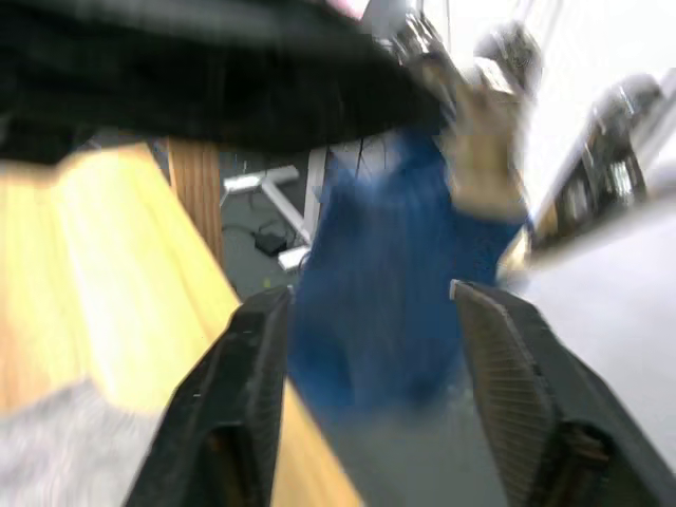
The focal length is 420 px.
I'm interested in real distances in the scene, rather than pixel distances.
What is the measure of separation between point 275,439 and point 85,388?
24.6 cm

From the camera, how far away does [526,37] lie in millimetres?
111

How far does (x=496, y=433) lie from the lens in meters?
0.077

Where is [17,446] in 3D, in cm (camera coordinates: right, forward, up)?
(-18.2, 23.2, -11.2)

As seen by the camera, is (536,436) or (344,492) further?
(344,492)

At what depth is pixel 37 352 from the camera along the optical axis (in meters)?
0.281

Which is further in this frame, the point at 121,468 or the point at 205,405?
the point at 121,468

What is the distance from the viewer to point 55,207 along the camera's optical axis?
1.318ft

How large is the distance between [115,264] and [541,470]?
1.199 feet

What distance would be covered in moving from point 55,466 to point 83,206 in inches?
10.37

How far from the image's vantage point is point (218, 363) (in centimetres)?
6.9

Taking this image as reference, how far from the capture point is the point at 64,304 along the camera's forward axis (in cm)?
31.5

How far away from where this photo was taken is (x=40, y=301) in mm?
314

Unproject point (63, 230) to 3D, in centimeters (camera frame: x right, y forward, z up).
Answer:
(-25.2, 37.7, 1.7)

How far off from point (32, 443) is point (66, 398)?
0.090ft

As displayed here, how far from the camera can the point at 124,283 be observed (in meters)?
0.338

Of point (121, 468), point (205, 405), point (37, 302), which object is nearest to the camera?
point (205, 405)

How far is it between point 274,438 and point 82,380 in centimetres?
25.2

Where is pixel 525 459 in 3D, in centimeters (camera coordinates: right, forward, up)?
(3.0, 6.6, -3.4)

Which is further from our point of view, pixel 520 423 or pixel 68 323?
pixel 68 323

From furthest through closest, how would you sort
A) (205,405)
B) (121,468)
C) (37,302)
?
(37,302) > (121,468) > (205,405)

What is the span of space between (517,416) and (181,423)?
54 millimetres

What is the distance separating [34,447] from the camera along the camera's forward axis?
233mm
